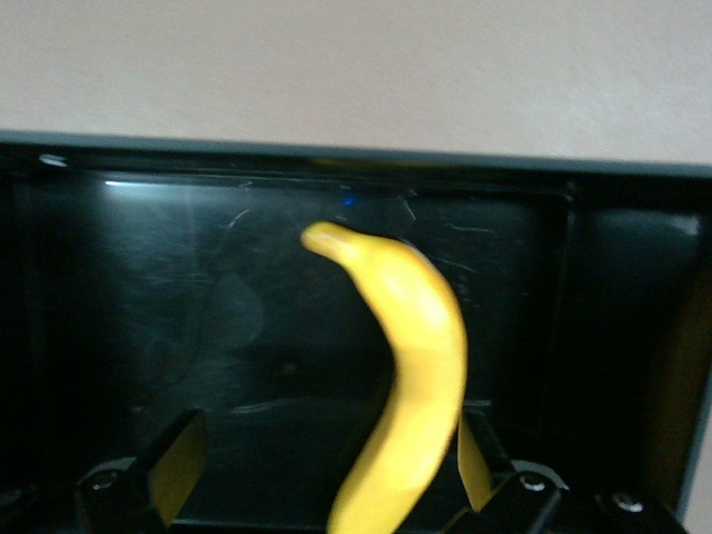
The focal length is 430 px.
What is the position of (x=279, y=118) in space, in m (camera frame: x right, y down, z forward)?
(-0.042, -0.080, 0.225)

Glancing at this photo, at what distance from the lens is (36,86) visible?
0.735 ft

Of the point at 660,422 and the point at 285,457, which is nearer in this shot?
the point at 660,422

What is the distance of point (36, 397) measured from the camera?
0.246 meters

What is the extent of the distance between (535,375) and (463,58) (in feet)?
0.587

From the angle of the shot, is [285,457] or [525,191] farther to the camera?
[285,457]

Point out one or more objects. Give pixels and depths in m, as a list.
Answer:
- banana (415, 367): 0.206 m
- box floor (134, 289): 0.242 m

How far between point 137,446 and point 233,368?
0.079m

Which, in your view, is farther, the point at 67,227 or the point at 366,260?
the point at 67,227

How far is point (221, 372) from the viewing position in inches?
9.84

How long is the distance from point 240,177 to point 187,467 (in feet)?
0.480

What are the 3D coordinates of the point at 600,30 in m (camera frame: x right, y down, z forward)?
(0.121, -0.122, 0.216)

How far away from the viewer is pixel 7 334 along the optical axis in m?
0.230

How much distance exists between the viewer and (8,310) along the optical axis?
0.755ft

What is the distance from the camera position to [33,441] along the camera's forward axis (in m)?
0.247

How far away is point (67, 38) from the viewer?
0.219m

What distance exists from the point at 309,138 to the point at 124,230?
0.114m

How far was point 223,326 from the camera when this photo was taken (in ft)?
0.805
